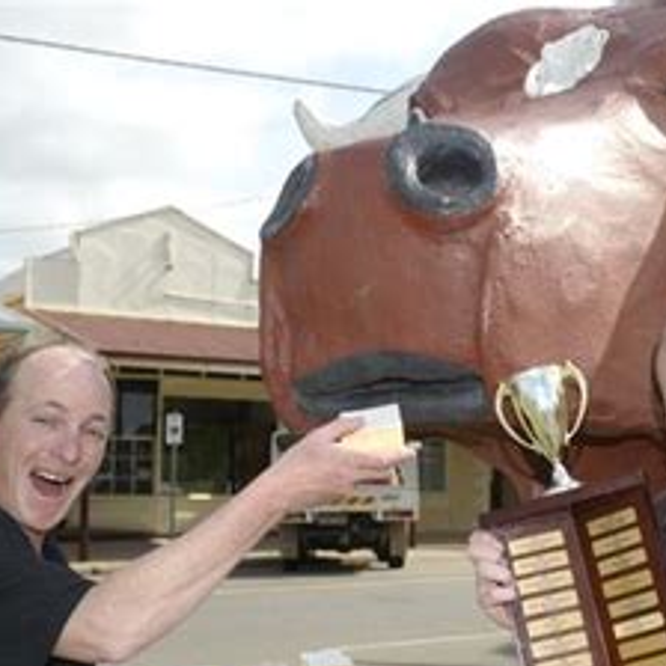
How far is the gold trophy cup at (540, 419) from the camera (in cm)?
188.4
